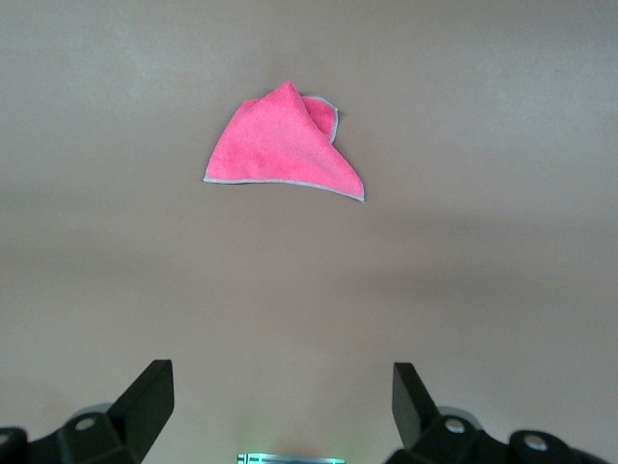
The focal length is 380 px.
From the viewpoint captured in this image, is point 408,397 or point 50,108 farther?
point 50,108

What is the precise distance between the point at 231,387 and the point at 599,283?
619 millimetres

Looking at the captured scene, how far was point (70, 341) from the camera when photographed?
60.7cm

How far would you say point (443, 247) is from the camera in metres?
0.56

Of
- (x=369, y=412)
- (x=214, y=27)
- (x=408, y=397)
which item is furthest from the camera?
(x=369, y=412)

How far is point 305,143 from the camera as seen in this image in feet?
1.61

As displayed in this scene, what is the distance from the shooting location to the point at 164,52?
485 mm

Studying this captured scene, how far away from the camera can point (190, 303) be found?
0.59m

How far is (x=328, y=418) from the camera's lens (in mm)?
653

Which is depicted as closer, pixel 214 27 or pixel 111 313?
pixel 214 27

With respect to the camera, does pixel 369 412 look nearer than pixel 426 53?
No

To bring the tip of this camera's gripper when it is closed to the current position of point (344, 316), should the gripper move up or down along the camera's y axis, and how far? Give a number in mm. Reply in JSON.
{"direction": "down", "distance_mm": 72}

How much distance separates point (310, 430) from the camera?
0.66 m

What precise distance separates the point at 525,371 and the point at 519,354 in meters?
0.04

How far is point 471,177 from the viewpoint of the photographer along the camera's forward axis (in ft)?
1.75

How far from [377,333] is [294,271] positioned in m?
0.17

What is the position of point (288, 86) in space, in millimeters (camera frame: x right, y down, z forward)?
(-29, -183, 465)

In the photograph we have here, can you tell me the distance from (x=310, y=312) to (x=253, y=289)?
3.83 inches

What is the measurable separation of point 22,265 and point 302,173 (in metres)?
0.45

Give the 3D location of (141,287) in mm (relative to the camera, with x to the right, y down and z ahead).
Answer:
(-265, 84, 580)

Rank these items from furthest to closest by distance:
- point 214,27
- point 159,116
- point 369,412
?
1. point 369,412
2. point 159,116
3. point 214,27

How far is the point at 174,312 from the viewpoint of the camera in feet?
1.94

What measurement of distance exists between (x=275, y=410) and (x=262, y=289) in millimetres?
231

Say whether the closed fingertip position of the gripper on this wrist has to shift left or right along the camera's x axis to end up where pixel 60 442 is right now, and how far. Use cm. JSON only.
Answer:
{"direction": "left", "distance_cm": 5.6}

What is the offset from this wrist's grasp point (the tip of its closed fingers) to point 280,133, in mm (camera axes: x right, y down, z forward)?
(-30, -190, 325)

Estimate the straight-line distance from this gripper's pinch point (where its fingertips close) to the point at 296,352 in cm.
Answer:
47.1

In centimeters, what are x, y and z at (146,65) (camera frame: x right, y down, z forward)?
(-21.8, -22.2, 48.9)
